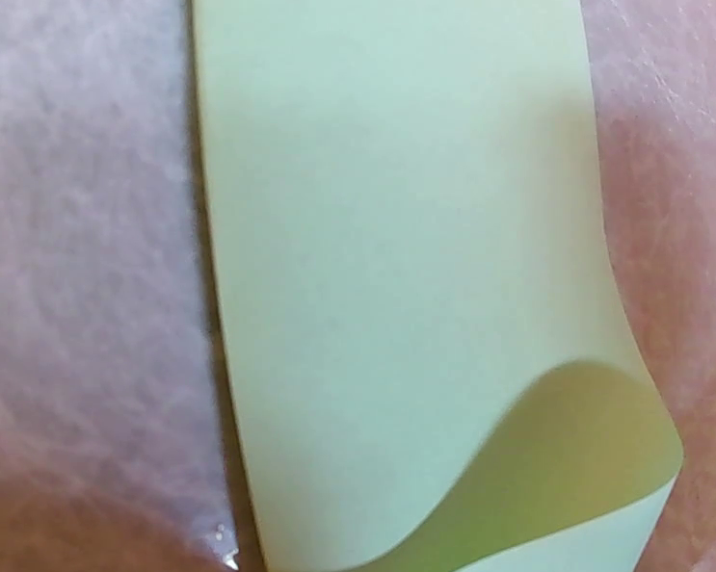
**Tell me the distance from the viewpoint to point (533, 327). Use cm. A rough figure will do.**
About 12 cm.

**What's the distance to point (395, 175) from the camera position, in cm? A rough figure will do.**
About 10 cm.

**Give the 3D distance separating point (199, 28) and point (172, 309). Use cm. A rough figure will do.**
Roughly 4 cm.

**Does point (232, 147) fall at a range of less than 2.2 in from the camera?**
nope

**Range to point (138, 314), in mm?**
Depth: 72 mm.

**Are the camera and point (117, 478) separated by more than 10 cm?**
nope

